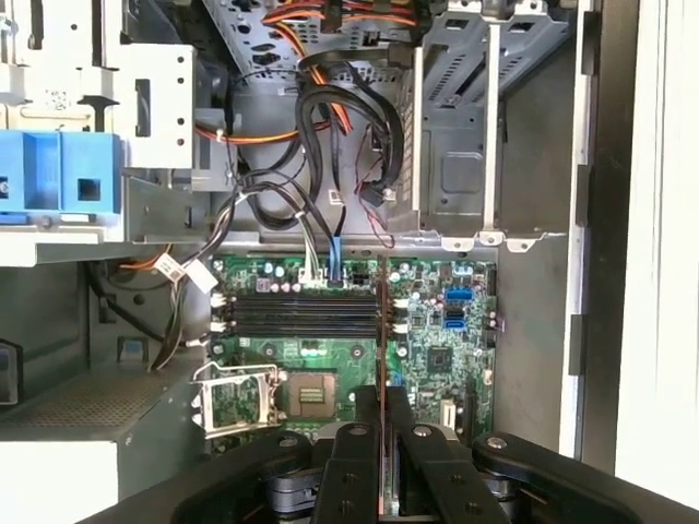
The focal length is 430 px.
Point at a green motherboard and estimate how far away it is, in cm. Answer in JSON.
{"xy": [309, 328], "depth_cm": 36.2}
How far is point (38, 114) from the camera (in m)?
0.211
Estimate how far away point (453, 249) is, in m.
0.224
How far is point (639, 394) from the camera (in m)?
0.286
